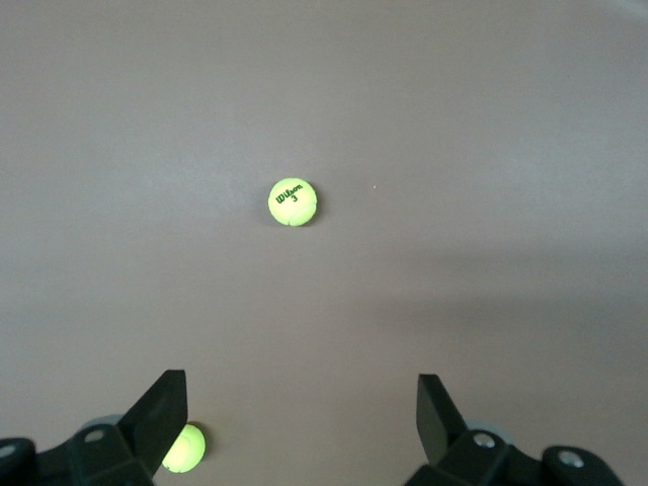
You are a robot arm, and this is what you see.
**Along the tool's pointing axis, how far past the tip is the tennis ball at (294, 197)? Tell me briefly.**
The approach depth from the fingertips to the tennis ball at (294, 197) is about 0.382 metres.

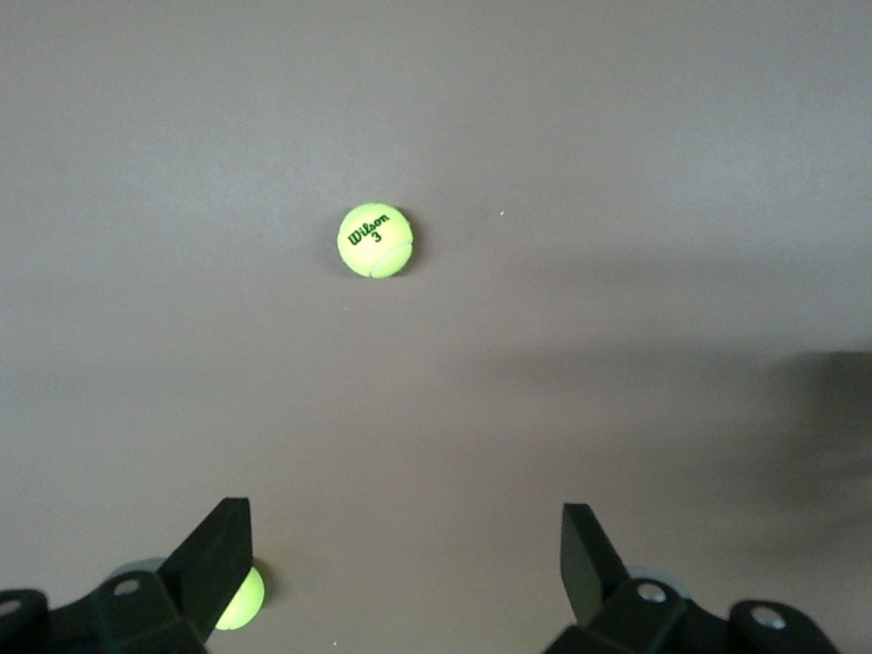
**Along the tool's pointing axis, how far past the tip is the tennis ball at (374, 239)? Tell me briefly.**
The approach depth from the fingertips to the tennis ball at (374, 239) is about 0.310 metres.

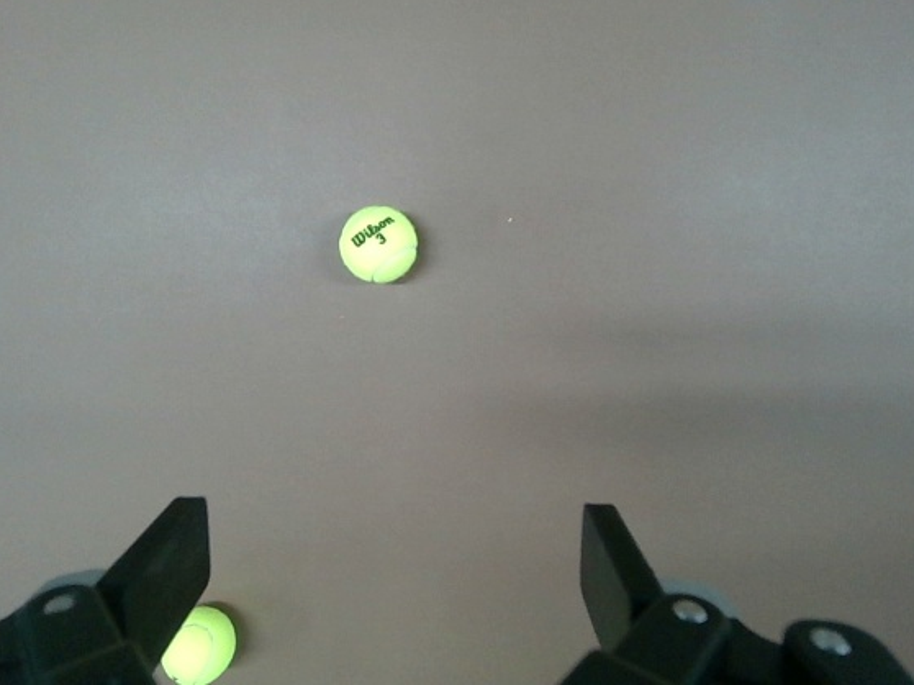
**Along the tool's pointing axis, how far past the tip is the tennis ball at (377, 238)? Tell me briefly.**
The approach depth from the fingertips to the tennis ball at (377, 238) is about 0.386 metres.

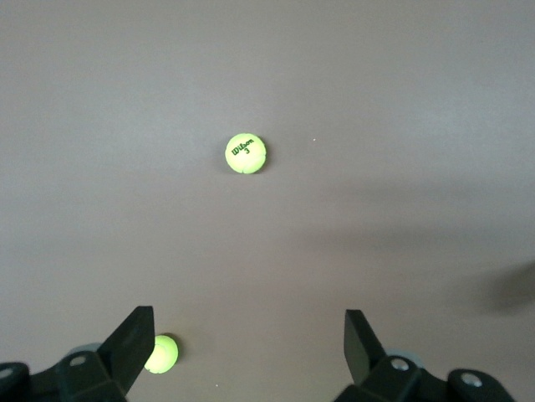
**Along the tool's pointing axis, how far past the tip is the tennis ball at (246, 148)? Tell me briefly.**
The approach depth from the fingertips to the tennis ball at (246, 148) is about 0.376 metres.

